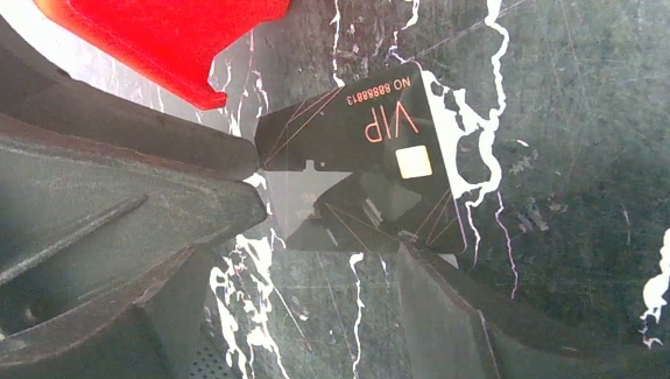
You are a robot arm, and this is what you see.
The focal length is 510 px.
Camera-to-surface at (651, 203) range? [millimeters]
Maybe 103 mm.
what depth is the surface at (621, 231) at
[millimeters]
Maybe 108 mm.
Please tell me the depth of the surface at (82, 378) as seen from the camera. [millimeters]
Roughly 66 mm from the viewpoint.
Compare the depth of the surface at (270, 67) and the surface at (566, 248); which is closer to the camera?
That's the surface at (566, 248).
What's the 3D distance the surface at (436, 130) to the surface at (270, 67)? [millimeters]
Just about 71 mm.
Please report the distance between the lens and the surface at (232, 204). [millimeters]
About 149 mm from the camera.
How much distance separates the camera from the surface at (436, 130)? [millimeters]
135 mm or so.
